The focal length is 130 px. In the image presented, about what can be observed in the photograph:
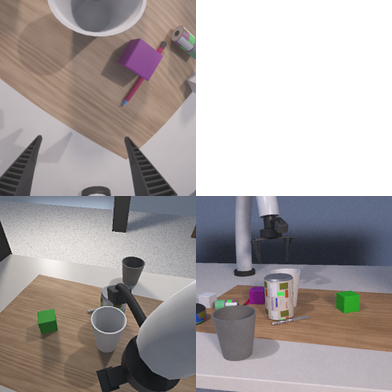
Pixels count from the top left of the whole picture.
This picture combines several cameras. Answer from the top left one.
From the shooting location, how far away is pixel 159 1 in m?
0.170

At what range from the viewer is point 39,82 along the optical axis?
20.7cm

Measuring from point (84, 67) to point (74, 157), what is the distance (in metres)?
0.193

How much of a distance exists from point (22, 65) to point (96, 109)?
0.490ft

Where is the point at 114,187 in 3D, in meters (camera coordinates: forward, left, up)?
(0.331, -0.055, -0.265)

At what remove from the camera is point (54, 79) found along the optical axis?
0.207m

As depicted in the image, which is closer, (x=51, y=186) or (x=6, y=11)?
(x=6, y=11)

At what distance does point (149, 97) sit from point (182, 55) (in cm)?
10.6

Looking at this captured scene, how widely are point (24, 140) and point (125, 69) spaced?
0.250 meters

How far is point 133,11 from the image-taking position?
105 mm

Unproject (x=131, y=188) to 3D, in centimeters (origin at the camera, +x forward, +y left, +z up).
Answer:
(34.1, -10.9, -27.9)

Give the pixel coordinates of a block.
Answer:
(140, 59)

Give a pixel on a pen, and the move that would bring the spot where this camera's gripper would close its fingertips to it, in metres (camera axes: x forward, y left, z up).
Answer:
[141, 79], offset (0.078, -0.086, 0.072)

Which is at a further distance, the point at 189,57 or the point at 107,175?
the point at 107,175

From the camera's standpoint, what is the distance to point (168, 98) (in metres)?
0.236

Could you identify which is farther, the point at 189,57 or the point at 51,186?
the point at 51,186

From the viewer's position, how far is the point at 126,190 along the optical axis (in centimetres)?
34.5

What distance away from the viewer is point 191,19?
0.182 metres

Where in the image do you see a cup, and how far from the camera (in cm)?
(98, 15), 17.3 cm

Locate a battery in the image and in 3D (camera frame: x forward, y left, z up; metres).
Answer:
(188,42), at (0.169, -0.148, 0.088)

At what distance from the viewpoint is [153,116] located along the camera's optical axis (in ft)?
0.813
